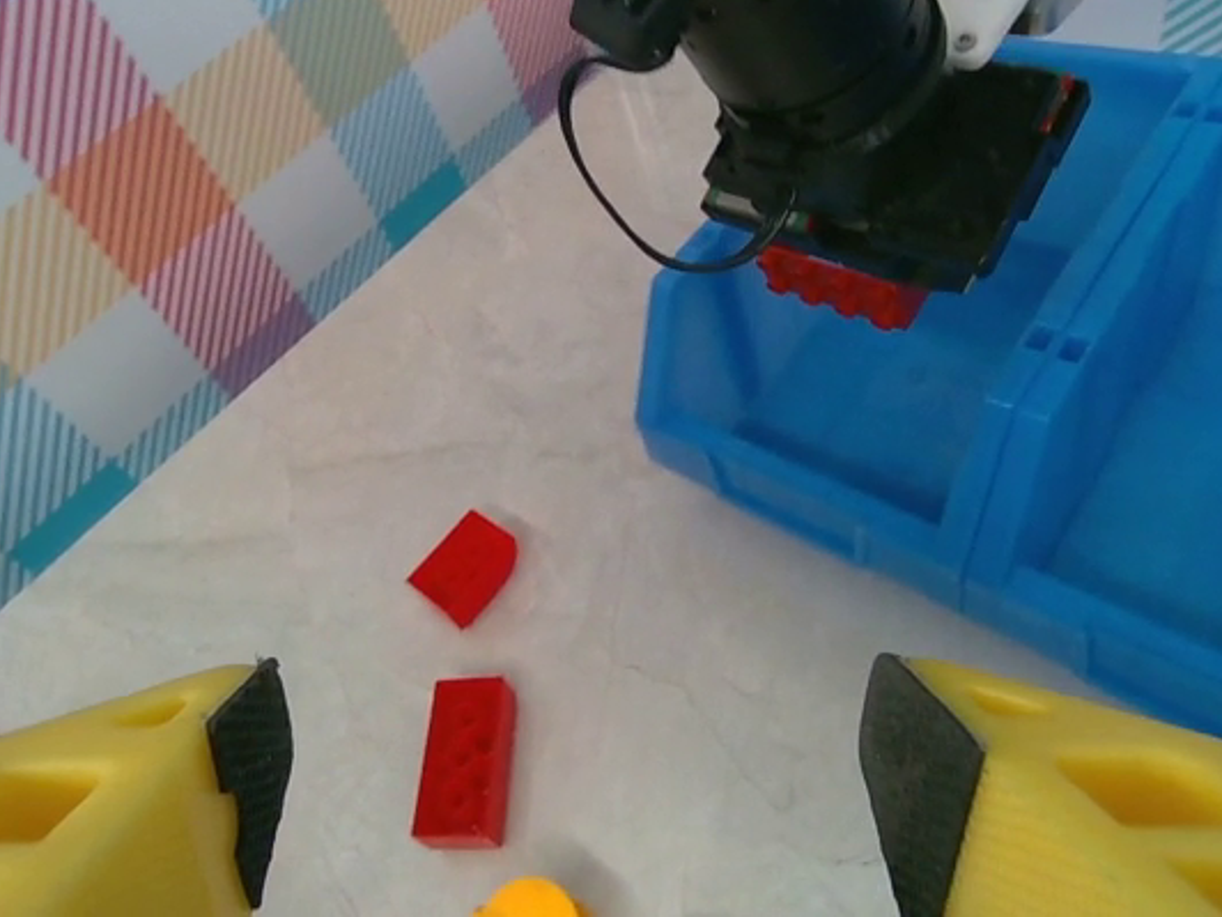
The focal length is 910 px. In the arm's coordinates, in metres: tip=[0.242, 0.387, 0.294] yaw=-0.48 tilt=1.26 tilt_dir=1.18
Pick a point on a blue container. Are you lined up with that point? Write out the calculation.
Blue container: at (823, 483)
Where the gripper would land if lowered straight down: below the picture
Error right in the picture ≈ 0.042 m
Error up in the picture ≈ 0.181 m
Picture right, in the arm's axes = (cos(yaw), sin(yaw)) = (cos(-0.48), sin(-0.48)) = (0.887, -0.462)
Picture up, in the arm's axes = (-sin(yaw), cos(yaw)) = (0.462, 0.887)
Move = error right × picture right + error up × picture up = 0.042 × (0.887, -0.462) + 0.181 × (0.462, 0.887) = (0.121, 0.141) m
Goal = tip + move = (0.242, 0.387) + (0.121, 0.141) = (0.363, 0.528) m
Distance to move = √(0.121² + 0.141²) = 0.186 m
Lined up (within 0.02 m)? 0.186 ≥ 0.02, so no
